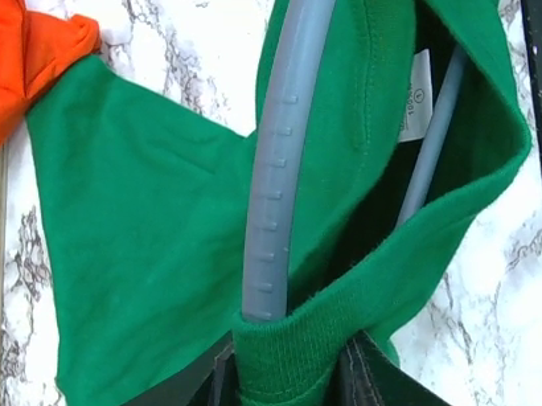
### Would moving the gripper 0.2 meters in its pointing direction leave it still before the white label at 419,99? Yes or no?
no

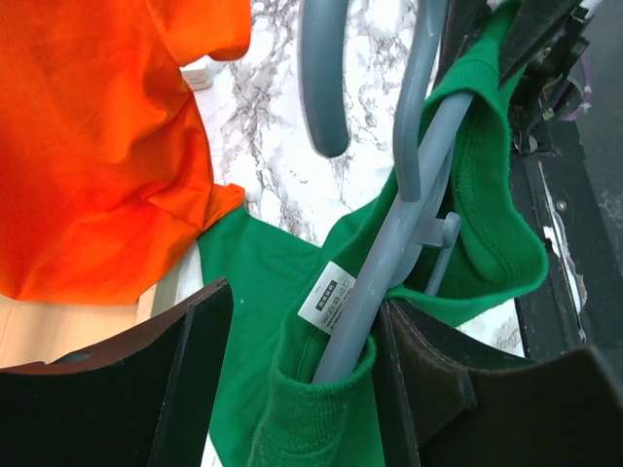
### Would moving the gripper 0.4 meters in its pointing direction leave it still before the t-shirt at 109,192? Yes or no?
no

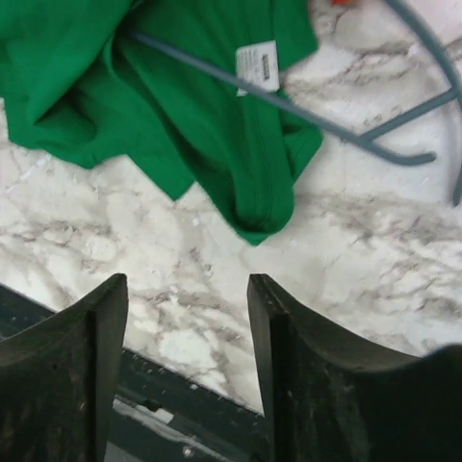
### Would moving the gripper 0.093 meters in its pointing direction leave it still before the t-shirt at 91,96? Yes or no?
yes

